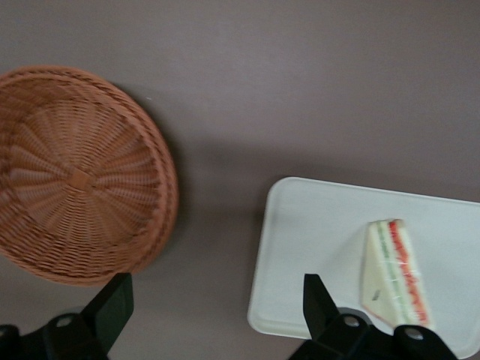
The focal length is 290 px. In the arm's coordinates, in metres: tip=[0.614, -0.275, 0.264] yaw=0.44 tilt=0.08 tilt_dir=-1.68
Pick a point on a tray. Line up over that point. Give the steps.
Tray: at (315, 248)
Where the gripper would land: (239, 178)
Gap right in the picture ≈ 0.113 m
Gap up in the picture ≈ -0.110 m
Picture right, in the arm's axes = (cos(yaw), sin(yaw)) = (cos(0.44), sin(0.44)) = (0.905, 0.426)
Picture up, in the arm's axes = (-sin(yaw), cos(yaw)) = (-0.426, 0.905)
Move = gap right × picture right + gap up × picture up = 0.113 × (0.905, 0.426) + (-0.110) × (-0.426, 0.905) = (0.149, -0.051) m
Target = tip + move = (0.614, -0.275) + (0.149, -0.051) = (0.763, -0.326) m
Length of the move = √(0.149² + (-0.051)²) = 0.157 m
Already lined up (within 0.02 m)? 0.157 ≥ 0.02, so no
